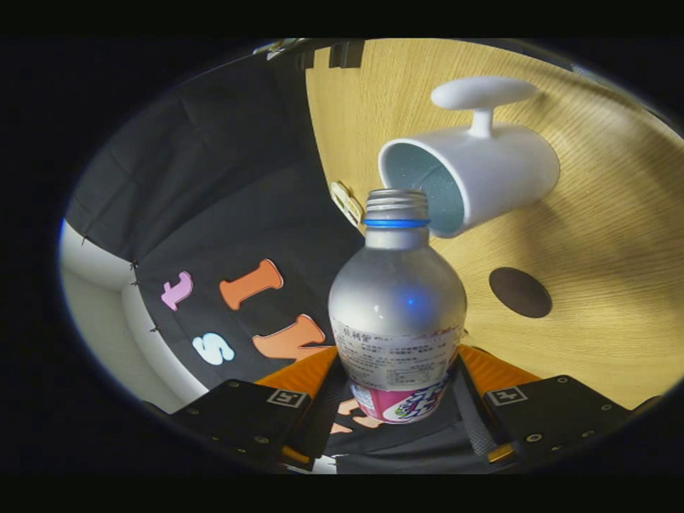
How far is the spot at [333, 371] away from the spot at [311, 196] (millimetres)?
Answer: 678 mm
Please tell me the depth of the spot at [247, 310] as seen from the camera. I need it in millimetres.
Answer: 682 mm
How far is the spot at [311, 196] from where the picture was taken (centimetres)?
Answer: 71.7 cm
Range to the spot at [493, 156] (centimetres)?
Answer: 7.0 cm
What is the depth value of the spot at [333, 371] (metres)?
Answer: 0.110 m
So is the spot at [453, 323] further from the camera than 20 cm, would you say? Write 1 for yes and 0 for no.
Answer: 0
